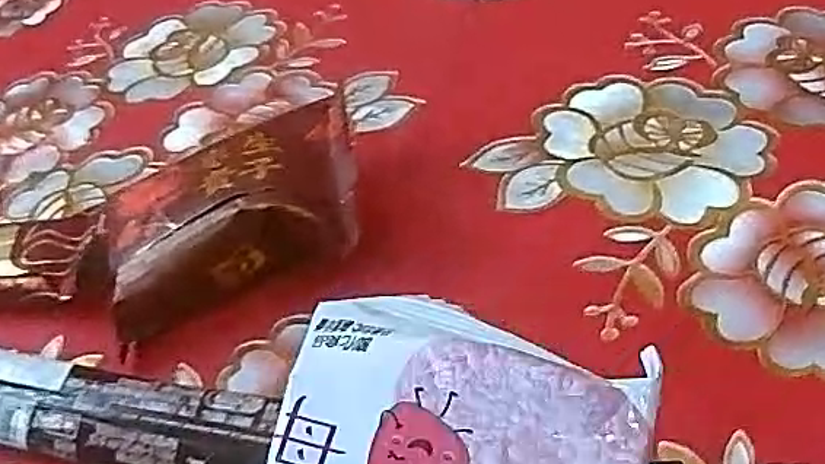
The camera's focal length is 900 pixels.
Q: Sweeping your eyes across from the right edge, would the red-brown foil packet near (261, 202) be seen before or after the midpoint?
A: After.
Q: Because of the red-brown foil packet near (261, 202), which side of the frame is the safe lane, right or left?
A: Right.
